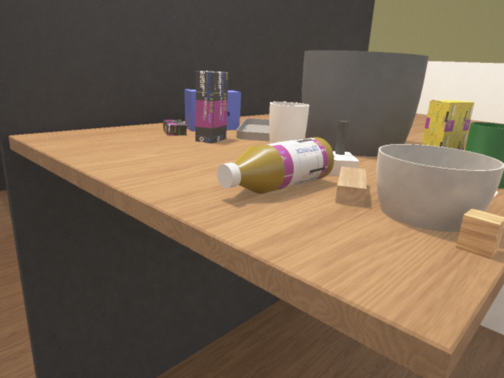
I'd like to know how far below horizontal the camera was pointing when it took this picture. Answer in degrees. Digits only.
18
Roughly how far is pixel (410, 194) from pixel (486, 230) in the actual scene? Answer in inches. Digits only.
3.1
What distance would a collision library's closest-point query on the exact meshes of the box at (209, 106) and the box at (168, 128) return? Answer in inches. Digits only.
2.0
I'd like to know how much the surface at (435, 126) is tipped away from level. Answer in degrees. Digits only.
90
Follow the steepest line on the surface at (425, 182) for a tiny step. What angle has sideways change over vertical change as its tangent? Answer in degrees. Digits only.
3
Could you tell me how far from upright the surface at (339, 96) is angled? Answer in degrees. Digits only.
4
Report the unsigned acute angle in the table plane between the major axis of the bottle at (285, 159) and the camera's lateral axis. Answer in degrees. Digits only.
43
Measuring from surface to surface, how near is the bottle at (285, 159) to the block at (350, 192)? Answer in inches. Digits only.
0.5
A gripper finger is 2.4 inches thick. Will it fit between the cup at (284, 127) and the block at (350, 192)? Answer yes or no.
yes
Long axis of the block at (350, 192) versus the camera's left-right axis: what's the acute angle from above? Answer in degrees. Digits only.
74
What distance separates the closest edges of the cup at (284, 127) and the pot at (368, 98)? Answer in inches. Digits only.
2.7
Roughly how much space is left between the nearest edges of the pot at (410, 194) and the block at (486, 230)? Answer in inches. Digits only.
0.4
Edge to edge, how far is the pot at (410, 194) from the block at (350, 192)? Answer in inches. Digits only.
0.5
